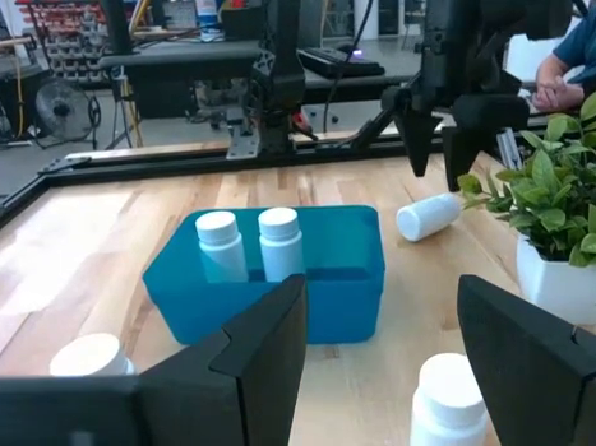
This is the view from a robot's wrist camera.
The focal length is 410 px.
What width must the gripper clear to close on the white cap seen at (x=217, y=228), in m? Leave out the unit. 0.03
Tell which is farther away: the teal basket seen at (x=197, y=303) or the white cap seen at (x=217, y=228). white cap
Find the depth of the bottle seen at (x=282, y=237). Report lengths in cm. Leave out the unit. 37
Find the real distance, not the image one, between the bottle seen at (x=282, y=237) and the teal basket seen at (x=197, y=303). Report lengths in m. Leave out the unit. 0.10
